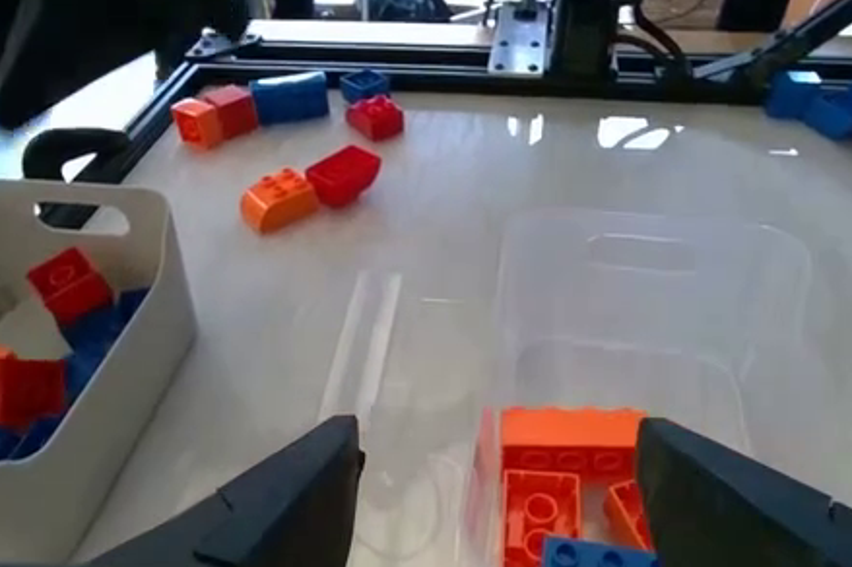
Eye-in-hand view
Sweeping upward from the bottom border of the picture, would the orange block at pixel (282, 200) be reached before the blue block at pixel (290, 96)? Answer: yes
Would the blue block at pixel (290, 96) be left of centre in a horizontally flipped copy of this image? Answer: no
